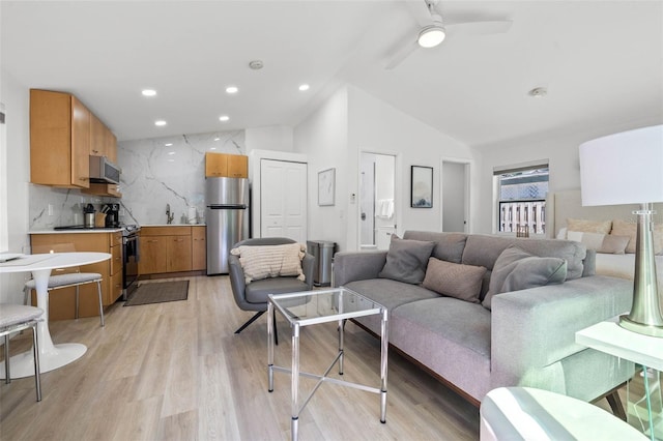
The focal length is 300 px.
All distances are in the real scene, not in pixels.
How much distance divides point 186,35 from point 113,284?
269 centimetres

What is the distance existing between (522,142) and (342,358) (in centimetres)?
439

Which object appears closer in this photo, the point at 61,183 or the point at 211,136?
the point at 61,183

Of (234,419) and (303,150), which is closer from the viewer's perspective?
(234,419)

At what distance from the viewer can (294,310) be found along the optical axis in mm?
1718

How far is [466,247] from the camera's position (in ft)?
7.58

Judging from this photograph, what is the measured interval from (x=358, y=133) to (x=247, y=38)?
1930mm

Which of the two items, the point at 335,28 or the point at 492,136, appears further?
the point at 492,136

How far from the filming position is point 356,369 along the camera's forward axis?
202 cm

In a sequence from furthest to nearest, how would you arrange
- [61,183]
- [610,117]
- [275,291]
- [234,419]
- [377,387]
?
1. [610,117]
2. [61,183]
3. [275,291]
4. [377,387]
5. [234,419]

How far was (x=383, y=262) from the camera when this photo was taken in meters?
2.77

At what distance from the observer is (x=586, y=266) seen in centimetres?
176

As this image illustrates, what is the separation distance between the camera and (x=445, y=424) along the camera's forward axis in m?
1.49

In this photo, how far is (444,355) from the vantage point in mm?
1534

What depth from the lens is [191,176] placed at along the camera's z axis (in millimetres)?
5445

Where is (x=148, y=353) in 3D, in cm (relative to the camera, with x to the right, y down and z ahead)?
(-139, 101, 225)

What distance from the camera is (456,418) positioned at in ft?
5.03

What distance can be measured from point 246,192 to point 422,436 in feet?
14.7

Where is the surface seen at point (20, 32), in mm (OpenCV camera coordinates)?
(-2149, -1298, 2041)

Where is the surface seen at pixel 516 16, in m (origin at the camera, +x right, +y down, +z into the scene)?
(1.60, -1.77, 2.56)

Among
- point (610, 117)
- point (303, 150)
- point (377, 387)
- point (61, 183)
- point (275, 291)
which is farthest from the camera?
point (303, 150)

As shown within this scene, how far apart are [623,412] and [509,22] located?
8.63 ft

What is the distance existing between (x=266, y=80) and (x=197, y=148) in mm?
2625
